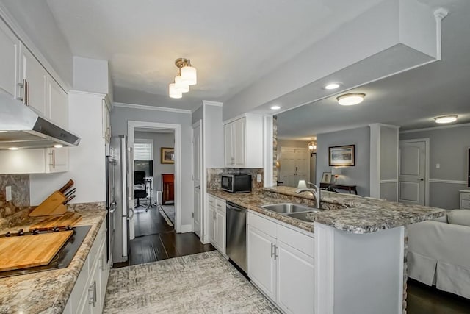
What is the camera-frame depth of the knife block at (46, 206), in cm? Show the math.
Opposite edges: (30, 216), (59, 191)
True span across the line of sight ≈ 34.8 cm
Apparent span = √((59 - 30)² + (216 - 191)²) = 38 px
Focal length ≈ 230 px
Distance = focal length × true span / apparent span = 230 × 34.8 / 38 = 210.6 cm
